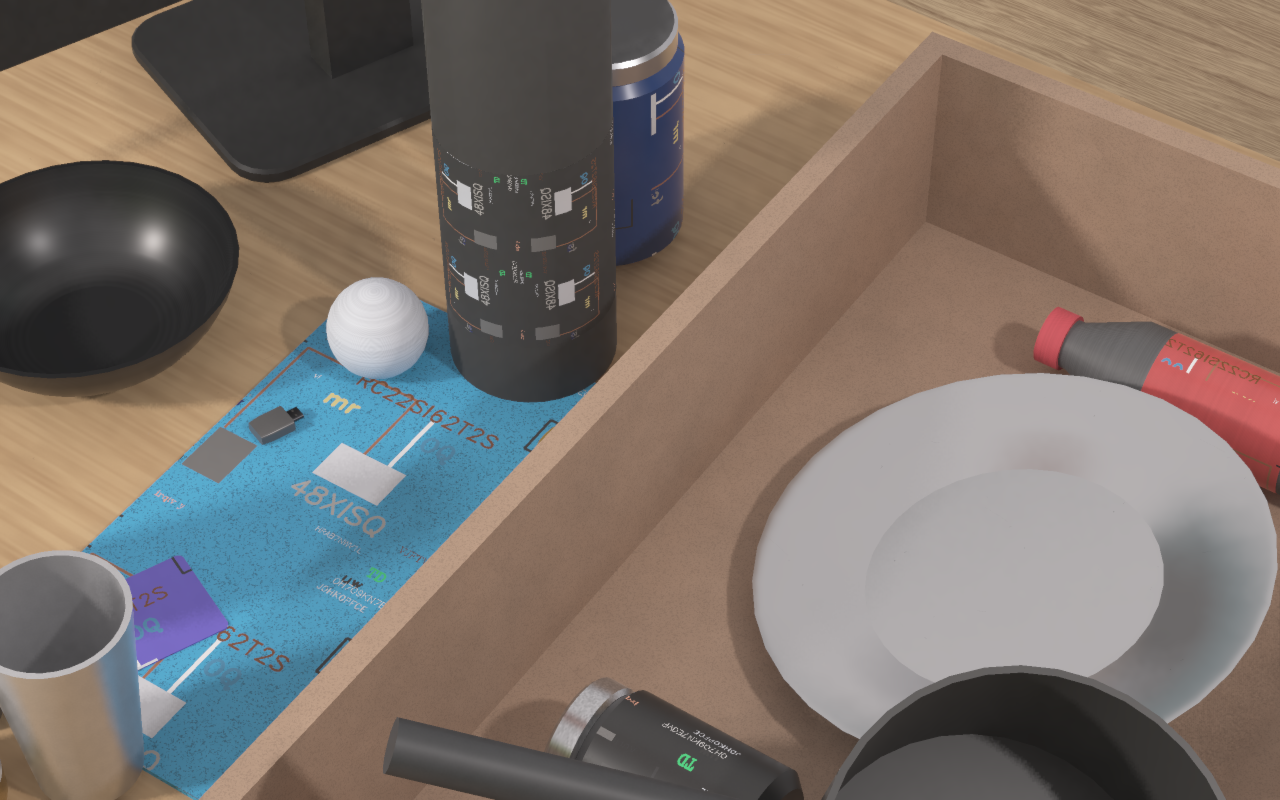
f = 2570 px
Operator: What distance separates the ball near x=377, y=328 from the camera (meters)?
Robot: 1.30 metres, roughly.
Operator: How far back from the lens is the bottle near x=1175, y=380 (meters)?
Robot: About 1.26 metres.
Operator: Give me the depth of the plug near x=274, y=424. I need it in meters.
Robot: About 1.31 metres.
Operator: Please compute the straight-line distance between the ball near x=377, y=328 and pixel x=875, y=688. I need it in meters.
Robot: Roughly 0.32 metres in a straight line.
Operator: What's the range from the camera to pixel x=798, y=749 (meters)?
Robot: Looks like 1.17 metres.
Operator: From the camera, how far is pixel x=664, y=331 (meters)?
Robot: The camera is 1.19 metres from pixel x=664, y=331.
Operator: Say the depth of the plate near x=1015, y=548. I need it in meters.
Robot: Roughly 1.22 metres from the viewpoint.
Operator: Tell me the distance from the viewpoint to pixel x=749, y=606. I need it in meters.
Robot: 1.23 metres, roughly.
